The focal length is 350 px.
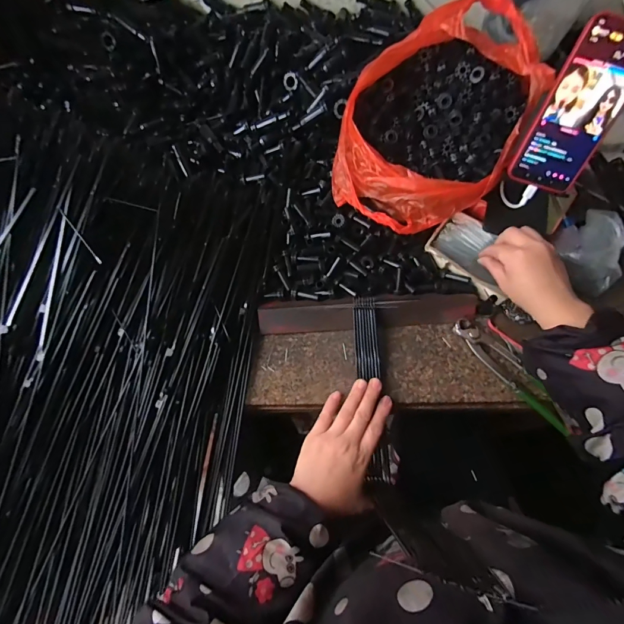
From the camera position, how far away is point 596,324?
1.118 feet

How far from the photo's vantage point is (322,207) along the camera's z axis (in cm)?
49.2

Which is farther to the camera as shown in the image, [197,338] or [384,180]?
[384,180]

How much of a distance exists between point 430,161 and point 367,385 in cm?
31.1

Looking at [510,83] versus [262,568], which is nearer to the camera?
[262,568]

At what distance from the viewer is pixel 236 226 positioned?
46.0 cm

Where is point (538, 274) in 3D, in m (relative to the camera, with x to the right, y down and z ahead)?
(0.247, -0.041, 0.381)

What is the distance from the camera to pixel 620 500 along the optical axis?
306 mm

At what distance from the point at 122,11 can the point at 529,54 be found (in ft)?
2.01

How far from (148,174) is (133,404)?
0.28 metres

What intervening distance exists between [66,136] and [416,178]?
436mm

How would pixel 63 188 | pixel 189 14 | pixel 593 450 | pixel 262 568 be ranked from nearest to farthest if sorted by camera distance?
pixel 262 568 < pixel 593 450 < pixel 63 188 < pixel 189 14

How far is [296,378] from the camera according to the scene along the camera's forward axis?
1.459 ft

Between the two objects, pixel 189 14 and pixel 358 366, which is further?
pixel 189 14

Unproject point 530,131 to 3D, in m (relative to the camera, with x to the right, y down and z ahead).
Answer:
(0.257, -0.212, 0.411)

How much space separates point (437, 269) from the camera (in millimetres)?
482

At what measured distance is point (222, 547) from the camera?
32.2cm

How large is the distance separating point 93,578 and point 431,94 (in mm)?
695

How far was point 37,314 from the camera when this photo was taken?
0.38m

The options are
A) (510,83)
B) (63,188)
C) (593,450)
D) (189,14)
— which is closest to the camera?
(593,450)

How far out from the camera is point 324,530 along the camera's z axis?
336 millimetres

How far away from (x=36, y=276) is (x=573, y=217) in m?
0.68

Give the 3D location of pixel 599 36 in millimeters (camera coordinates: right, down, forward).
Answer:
(289, -277, 352)
